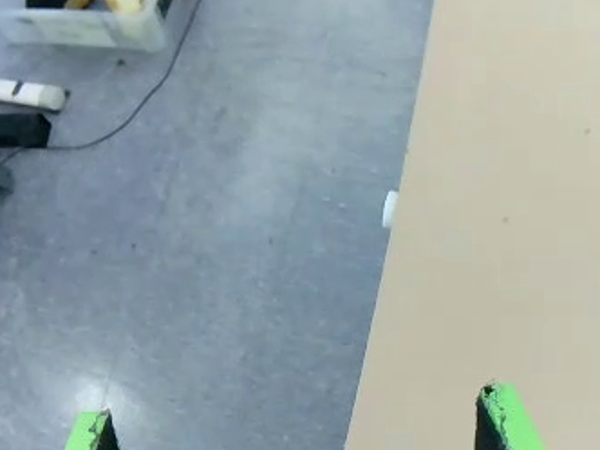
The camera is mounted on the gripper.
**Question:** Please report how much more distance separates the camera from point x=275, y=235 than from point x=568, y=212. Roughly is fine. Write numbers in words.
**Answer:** Ninety-eight centimetres.

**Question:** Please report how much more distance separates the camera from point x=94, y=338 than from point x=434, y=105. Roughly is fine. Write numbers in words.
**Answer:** Ninety-two centimetres.

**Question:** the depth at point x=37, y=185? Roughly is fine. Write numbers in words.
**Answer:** One hundred fifty-four centimetres.

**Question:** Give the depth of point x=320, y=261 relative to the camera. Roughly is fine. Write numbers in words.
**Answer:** One hundred thirty-seven centimetres.

